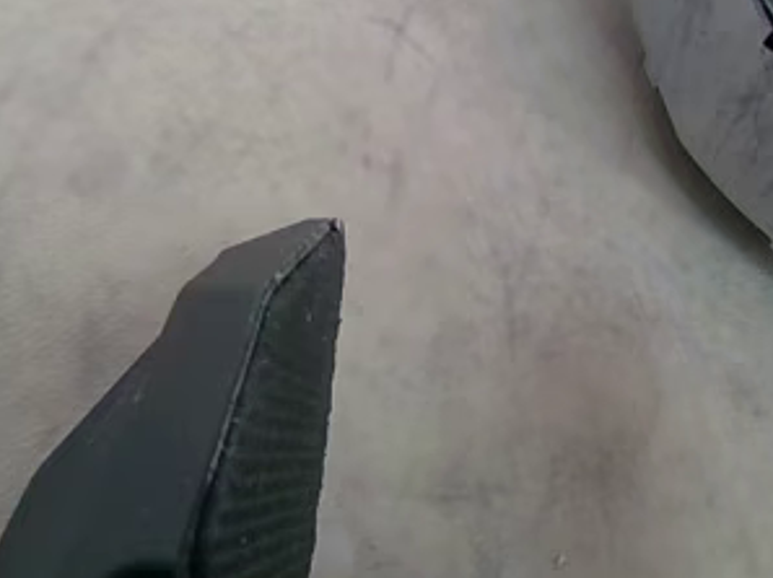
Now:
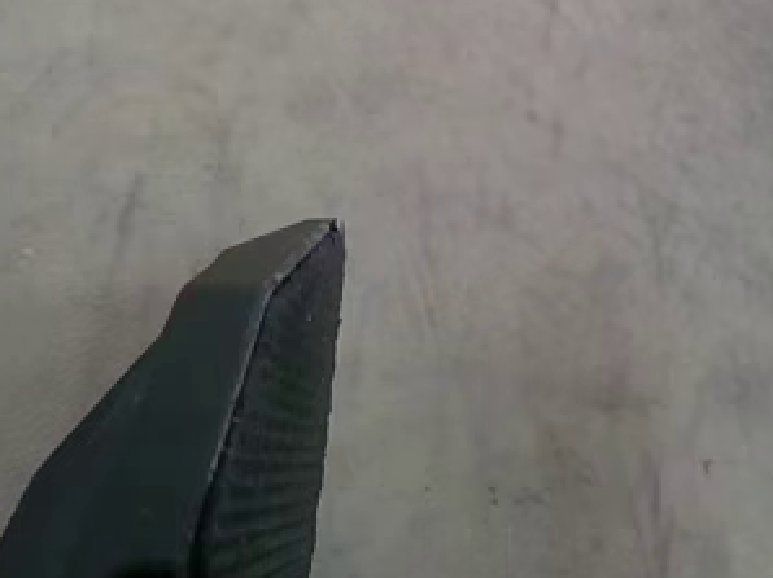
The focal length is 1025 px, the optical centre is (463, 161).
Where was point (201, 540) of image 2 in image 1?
on the gripper
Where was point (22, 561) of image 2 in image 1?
on the gripper
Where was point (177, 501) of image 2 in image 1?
on the gripper
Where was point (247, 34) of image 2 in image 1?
[29, 96]
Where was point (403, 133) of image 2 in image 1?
[210, 195]
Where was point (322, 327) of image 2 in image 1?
on the gripper
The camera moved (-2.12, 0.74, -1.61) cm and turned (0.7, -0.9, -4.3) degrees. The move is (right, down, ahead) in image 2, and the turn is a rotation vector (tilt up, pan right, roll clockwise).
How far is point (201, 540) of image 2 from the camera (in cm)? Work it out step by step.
Same point in image 1: it moves with the camera, so can't triangulate
Estimated depth ≈ 6.1 cm
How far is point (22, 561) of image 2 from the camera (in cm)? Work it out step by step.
Same point in image 1: it moves with the camera, so can't triangulate
Estimated depth ≈ 6.1 cm
